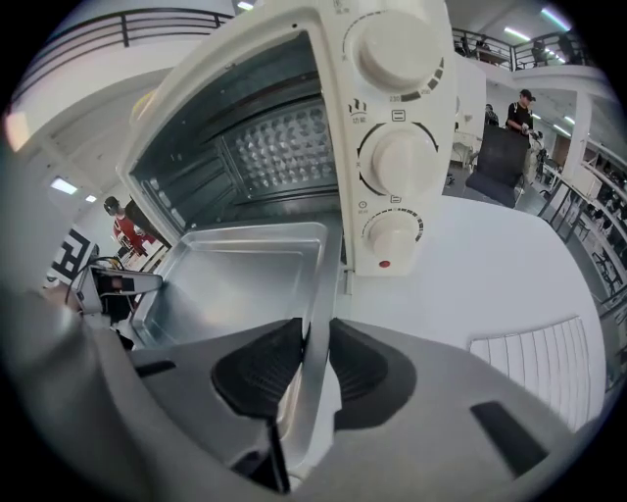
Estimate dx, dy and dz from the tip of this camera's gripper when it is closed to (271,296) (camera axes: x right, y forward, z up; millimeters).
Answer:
(-34, 29, 4)

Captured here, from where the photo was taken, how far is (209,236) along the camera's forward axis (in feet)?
0.602

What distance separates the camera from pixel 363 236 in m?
0.132

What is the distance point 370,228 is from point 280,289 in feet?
0.331

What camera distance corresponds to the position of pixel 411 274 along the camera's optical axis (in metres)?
0.189

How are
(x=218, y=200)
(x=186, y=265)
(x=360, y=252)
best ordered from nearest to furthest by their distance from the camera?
1. (x=360, y=252)
2. (x=186, y=265)
3. (x=218, y=200)

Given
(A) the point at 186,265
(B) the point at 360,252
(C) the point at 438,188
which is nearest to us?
(C) the point at 438,188

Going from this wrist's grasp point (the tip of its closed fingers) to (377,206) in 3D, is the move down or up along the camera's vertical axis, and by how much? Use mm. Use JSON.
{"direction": "up", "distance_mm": 83}

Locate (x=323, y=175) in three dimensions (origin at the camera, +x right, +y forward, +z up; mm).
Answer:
(24, 347, 177)

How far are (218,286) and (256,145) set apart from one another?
33.6cm

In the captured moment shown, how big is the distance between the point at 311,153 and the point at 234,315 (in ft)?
1.132

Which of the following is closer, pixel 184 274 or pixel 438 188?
pixel 438 188

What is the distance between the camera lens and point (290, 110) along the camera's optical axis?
24.1 cm

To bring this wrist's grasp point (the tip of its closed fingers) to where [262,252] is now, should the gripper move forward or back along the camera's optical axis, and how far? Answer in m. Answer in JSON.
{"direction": "forward", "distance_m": 0.053}

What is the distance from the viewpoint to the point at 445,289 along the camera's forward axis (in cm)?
16.0

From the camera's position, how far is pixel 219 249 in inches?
7.10

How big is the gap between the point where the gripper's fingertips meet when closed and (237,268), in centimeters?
9.9

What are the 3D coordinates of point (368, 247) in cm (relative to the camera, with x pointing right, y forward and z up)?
(5.4, 14.0, -0.2)

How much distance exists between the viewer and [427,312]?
0.149 meters

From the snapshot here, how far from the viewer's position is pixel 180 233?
214 mm

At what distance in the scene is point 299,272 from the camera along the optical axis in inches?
5.60

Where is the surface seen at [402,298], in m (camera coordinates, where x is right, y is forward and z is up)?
(0.115, 0.169, -0.069)

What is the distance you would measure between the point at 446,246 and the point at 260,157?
451 mm

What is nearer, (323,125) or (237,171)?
(323,125)

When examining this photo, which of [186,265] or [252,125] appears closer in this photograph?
[186,265]

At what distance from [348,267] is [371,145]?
13.3cm

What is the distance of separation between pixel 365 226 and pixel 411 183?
2.01 inches
